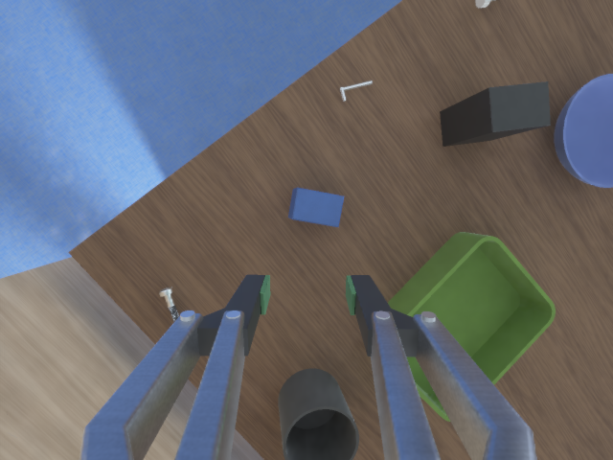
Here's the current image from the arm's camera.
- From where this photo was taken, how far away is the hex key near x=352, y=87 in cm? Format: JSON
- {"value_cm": 38.2}
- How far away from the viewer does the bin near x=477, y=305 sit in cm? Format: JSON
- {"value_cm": 43.5}
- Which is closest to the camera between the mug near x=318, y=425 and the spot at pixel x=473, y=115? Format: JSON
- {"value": "spot at pixel x=473, y=115"}
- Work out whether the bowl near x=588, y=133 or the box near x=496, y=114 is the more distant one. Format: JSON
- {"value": "bowl"}
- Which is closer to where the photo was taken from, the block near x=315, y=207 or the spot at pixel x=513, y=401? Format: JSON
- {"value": "block near x=315, y=207"}
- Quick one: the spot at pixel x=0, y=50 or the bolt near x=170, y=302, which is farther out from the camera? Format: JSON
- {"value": "spot at pixel x=0, y=50"}
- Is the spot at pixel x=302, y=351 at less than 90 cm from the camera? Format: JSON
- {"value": true}
